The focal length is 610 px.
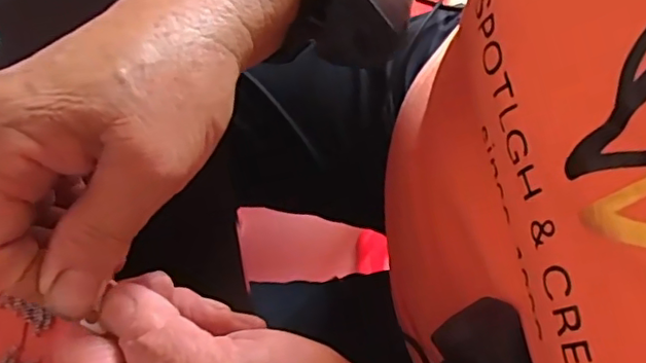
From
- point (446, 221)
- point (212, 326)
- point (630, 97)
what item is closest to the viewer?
point (630, 97)

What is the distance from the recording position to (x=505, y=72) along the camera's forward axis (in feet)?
0.70

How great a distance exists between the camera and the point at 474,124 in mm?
247

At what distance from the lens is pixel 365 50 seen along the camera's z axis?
9.19 inches

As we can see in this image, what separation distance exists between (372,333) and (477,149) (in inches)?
8.63

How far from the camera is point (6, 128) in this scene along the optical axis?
0.18 meters

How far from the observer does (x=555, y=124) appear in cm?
19.6

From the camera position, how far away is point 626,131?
6.87 inches

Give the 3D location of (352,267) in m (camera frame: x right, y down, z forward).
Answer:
(0.051, 0.149, 1.048)

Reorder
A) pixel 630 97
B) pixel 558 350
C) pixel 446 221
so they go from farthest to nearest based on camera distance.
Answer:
pixel 446 221
pixel 558 350
pixel 630 97

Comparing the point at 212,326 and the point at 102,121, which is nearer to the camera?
the point at 102,121

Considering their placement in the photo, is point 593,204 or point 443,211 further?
point 443,211

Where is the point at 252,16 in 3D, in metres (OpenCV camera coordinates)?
(-0.025, -0.059, 0.223)

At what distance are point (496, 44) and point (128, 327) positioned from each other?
15.9cm

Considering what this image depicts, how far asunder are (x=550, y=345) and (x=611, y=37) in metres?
0.10

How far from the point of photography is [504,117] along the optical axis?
0.713ft

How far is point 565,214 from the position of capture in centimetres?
19.3

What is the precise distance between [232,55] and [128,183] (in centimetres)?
5.9

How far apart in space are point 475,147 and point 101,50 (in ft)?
0.47

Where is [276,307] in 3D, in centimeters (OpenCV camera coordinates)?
(-3.6, 9.8, 47.3)

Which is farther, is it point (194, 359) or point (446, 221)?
point (446, 221)

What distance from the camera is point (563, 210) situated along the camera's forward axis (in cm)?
19.4

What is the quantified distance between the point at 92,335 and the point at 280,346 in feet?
0.21
